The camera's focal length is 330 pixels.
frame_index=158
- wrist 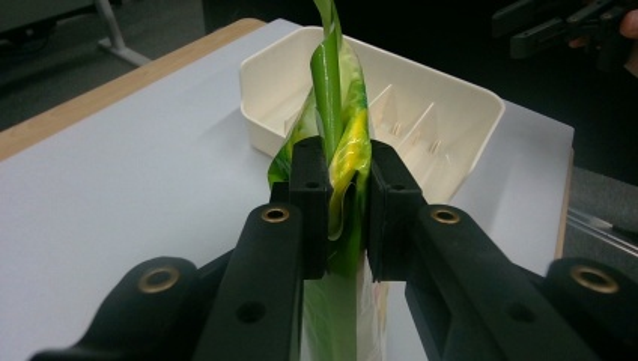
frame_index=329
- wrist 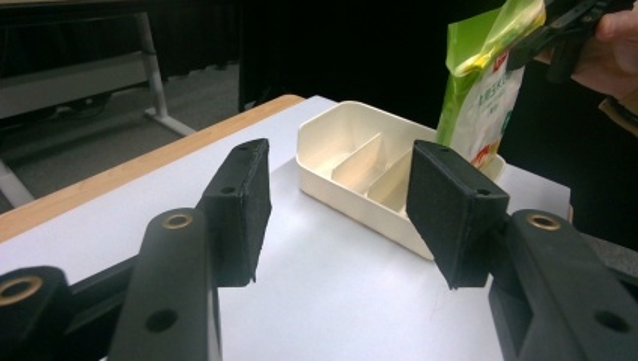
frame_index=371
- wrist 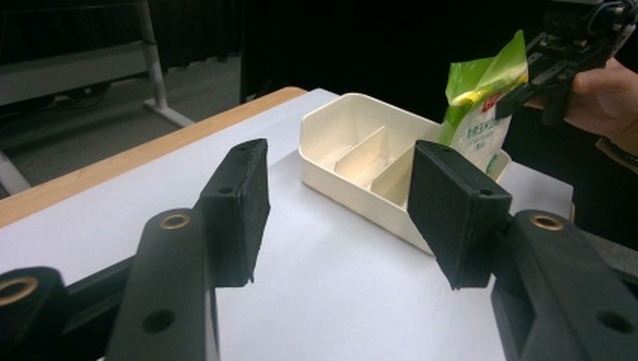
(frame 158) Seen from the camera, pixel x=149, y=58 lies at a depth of 68.0 inches.
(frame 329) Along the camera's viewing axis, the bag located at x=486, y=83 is 10.2 inches out.
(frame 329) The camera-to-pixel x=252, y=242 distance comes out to 3.4 inches.
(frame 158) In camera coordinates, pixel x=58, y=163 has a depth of 13.1 inches.
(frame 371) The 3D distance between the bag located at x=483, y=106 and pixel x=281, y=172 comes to 10.7 inches.
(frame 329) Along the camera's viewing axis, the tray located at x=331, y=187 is 15.9 inches out.
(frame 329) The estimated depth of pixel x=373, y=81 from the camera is 49.3 inches.
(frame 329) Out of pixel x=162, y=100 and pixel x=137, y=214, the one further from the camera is pixel x=162, y=100.
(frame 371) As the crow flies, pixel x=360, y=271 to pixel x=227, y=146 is 11.3 inches.
